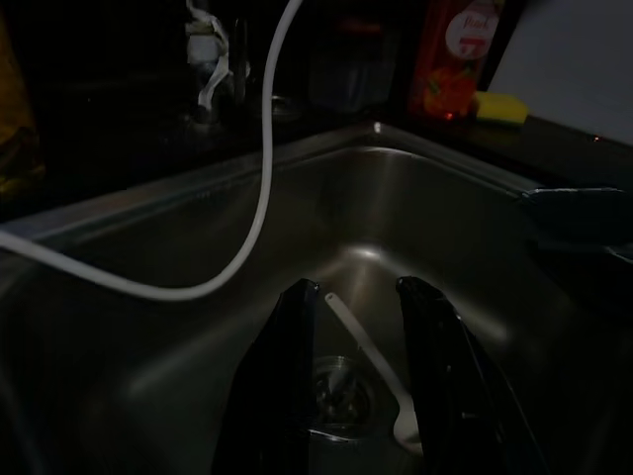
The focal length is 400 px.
What's the camera depth reading for the white spoon located at (384, 370)? -> 18.6 inches
Which of pixel (453, 107) or the drain located at (335, 390) is the shorter distance from the camera? -> The drain located at (335, 390)
Determine the distance from the white spoon located at (384, 370) to the drain located at (335, 390). -> 2.5 inches
Say the depth of pixel (464, 83). -> 22.0 inches
Distance from camera to pixel (164, 226): does it exceed 7.3 inches? Write 1 for yes and 0 for no. -> 1
How far is pixel (56, 282) from me, looking through this camera? -> 11.6 inches
Need depth of pixel (376, 56) from the camera. -> 21.3 inches
